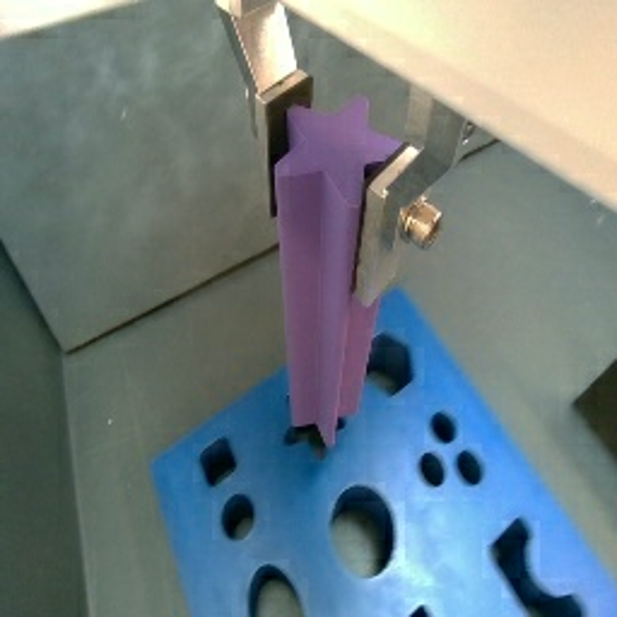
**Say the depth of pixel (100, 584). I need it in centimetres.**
Approx. 27.6 cm

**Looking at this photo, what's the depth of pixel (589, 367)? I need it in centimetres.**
Approx. 34.8 cm

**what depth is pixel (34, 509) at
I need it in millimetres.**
Approx. 263 mm

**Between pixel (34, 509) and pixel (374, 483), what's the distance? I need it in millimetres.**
Approx. 238 mm

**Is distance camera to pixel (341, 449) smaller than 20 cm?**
Nope

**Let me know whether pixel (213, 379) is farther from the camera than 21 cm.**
Yep

